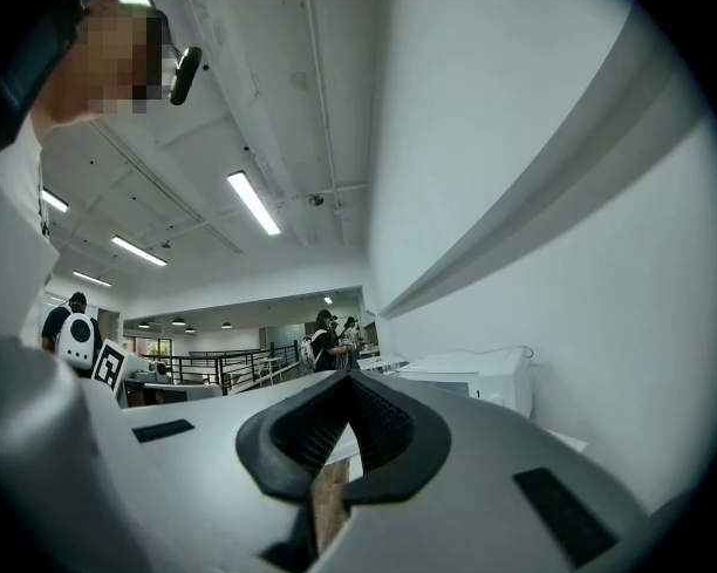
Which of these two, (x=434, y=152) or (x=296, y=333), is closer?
(x=434, y=152)

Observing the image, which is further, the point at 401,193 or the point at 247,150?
the point at 247,150

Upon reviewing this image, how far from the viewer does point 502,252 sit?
620 millimetres

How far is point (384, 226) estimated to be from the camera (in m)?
1.868

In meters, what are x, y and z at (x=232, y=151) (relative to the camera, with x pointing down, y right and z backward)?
(-1.707, -1.578, -1.602)

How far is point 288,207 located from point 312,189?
0.513 metres

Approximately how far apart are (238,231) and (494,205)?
4.050 meters

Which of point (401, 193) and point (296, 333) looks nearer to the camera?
point (401, 193)

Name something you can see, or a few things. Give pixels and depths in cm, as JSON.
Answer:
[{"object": "microwave", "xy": [476, 380], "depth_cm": 41.9}]

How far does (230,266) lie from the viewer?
363.9 centimetres

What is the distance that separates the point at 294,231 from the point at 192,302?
318.6 cm

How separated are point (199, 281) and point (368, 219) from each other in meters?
4.276

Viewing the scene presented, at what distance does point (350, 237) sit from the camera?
366.3cm

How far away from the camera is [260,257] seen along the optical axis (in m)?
3.741

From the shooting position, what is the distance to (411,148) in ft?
2.847

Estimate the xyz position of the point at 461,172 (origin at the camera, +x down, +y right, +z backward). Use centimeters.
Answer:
(-43.2, 39.5, -55.5)

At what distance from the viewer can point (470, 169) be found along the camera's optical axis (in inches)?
19.78

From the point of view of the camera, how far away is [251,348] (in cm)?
429.4
